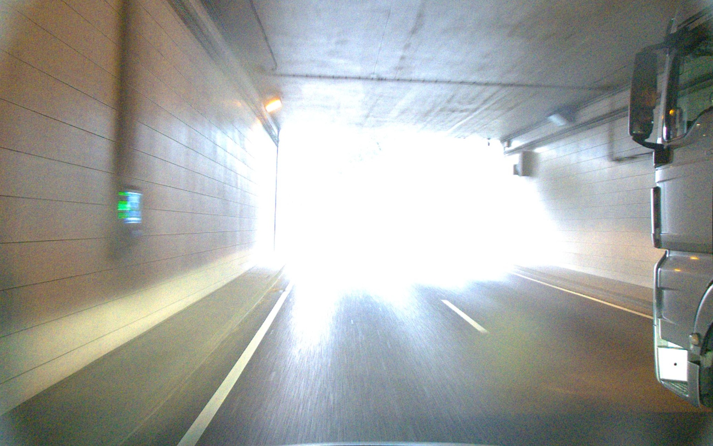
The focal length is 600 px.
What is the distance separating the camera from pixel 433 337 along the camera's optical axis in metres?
7.78

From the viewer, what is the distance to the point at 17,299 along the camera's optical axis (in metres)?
4.11

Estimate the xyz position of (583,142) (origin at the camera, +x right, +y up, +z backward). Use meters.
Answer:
(6.05, 2.01, -16.39)

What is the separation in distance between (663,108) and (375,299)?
752 centimetres

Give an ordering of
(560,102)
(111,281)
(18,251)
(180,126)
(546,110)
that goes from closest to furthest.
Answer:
1. (18,251)
2. (111,281)
3. (180,126)
4. (560,102)
5. (546,110)

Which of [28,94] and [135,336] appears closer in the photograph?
[28,94]

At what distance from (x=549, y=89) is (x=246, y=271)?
28.5ft

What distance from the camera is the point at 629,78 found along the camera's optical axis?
4.68 metres

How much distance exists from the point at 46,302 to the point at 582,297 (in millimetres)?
10280

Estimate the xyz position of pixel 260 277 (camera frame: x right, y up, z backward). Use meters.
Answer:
(-2.36, -1.27, -13.88)

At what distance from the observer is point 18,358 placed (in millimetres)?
4149

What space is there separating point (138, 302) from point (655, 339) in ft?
16.9

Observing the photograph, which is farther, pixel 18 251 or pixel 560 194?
pixel 560 194

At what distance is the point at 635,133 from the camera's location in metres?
4.66

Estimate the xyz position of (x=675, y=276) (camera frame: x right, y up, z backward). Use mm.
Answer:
(2321, -404, -4447)

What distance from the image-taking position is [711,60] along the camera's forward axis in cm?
440

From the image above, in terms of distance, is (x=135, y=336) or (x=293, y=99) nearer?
(x=135, y=336)

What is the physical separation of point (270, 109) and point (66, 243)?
12868mm

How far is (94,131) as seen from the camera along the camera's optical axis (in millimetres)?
5328

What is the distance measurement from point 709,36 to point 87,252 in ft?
17.1

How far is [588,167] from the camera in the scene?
16.1 meters

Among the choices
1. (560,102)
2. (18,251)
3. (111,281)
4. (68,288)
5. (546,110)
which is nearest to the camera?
(18,251)

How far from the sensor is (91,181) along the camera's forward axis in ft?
17.4
